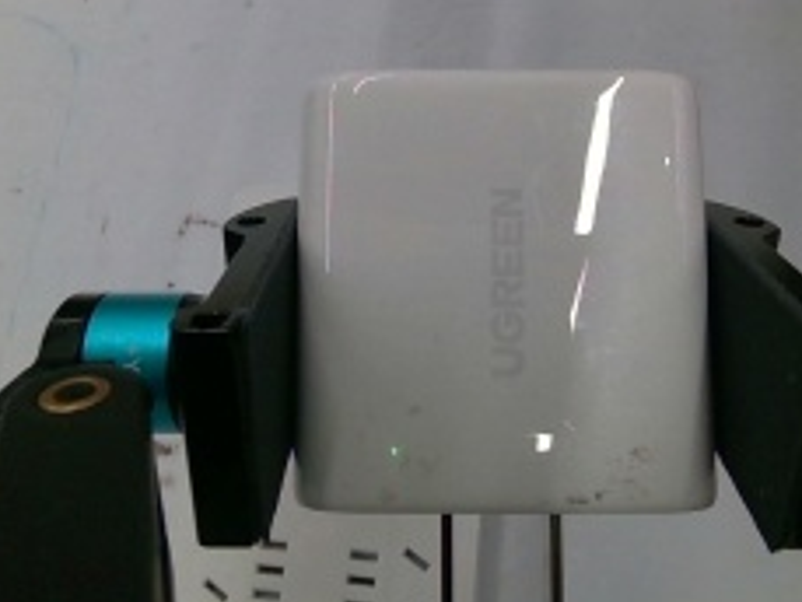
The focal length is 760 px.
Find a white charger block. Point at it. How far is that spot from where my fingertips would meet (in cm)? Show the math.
Where the fingertips would meet: at (488, 298), depth: about 11.4 cm
White charger block: at (502, 239), depth: about 8.6 cm
Ahead = object depth - fingertip depth = 8.6 - 11.4 = -2.8 cm
Right of the fingertips: about -0.1 cm
Down from the fingertips: about -0.8 cm
Total distance = sqrt(ahead^2 + right^2 + down^2) = sqrt((-2.8)^2 + (-0.1)^2 + (-0.8)^2) = 2.9 cm
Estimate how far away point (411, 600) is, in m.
0.201
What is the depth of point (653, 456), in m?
0.088
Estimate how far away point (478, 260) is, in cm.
8.6
